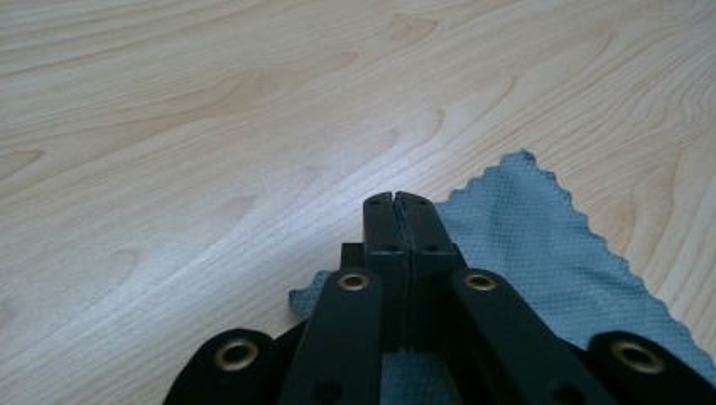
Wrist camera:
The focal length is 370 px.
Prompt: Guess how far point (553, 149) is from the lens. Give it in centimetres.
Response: Around 21.0 cm

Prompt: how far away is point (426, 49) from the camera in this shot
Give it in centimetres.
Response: Around 22.9 cm

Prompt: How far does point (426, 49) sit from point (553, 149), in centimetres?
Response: Around 9.7 cm

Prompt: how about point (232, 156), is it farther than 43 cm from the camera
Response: No

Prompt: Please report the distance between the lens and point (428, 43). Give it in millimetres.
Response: Around 232 mm

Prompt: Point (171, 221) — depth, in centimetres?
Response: Around 15.5 cm

